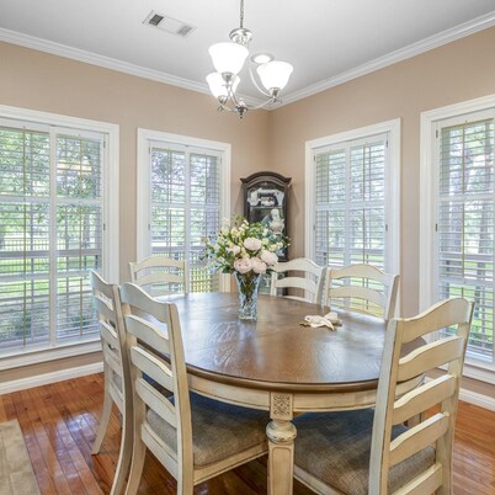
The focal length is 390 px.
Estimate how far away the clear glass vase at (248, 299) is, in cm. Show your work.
Edges: (249, 273), (249, 320)
True span ~ 25.7 cm
Span in the image = 320 - 273 = 47 px
Distance = focal length * true span / span in the image = 390 * 25.7 / 47 = 213.3 cm
